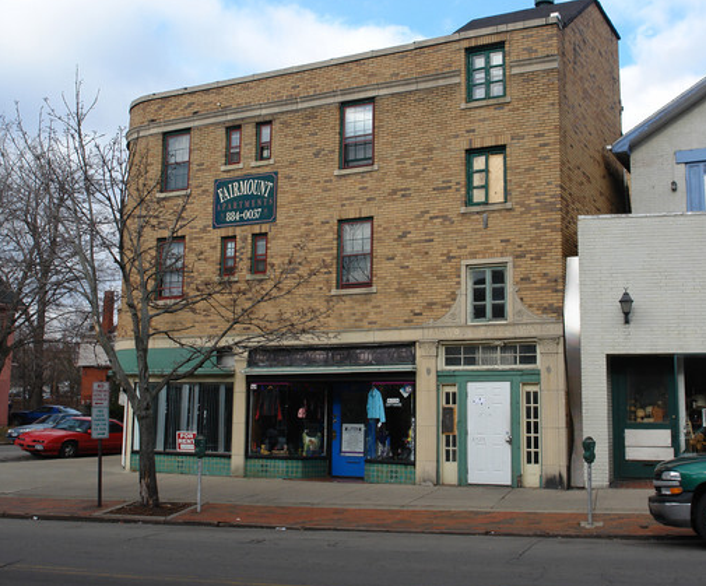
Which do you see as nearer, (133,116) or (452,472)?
(452,472)

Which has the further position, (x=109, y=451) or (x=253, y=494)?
(x=109, y=451)

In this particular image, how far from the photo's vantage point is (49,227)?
22548mm

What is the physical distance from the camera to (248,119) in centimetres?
2117

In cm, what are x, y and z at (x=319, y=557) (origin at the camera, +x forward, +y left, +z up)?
(1040, 40, -316)

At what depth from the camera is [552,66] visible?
701 inches

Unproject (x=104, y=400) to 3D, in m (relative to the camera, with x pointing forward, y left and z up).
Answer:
(16.25, 4.68, -2.02)

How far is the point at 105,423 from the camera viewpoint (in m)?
15.6

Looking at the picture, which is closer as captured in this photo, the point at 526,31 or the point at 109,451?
the point at 526,31

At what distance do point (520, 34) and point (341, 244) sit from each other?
603cm

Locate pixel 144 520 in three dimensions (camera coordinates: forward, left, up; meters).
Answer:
(14.23, 3.42, -3.73)

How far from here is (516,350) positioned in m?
17.5

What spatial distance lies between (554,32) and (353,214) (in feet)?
19.1

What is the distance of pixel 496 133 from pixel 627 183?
614 cm

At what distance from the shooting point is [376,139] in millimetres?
19480

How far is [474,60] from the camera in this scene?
739 inches

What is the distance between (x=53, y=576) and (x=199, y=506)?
223 inches

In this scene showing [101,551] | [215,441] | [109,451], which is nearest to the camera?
[101,551]

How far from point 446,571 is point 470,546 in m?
2.07

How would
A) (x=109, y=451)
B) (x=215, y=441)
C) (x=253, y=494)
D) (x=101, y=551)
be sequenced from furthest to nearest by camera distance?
(x=109, y=451) > (x=215, y=441) > (x=253, y=494) > (x=101, y=551)

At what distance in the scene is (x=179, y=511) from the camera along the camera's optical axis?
591 inches

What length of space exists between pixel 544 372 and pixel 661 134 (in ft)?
19.8

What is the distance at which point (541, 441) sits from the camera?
17.0 meters
